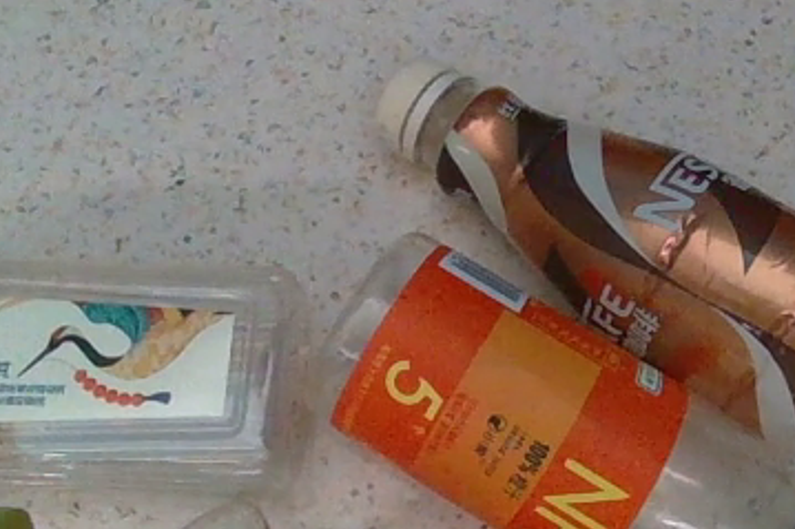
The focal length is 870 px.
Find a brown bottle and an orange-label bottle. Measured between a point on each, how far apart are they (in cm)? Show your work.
Brown bottle: at (789, 324), depth: about 21.5 cm
Orange-label bottle: at (519, 412), depth: about 20.6 cm
Offset in the image plane: about 7.1 cm
Depth offset = 21.5 - 20.6 = 0.9 cm
Straight-line distance = sqrt(offset in the image plane^2 + depth offset^2) = sqrt(7.1^2 + 0.9^2) = 7.2 cm
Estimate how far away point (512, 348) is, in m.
0.211
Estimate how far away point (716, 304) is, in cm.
22.1
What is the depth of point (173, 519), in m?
0.250
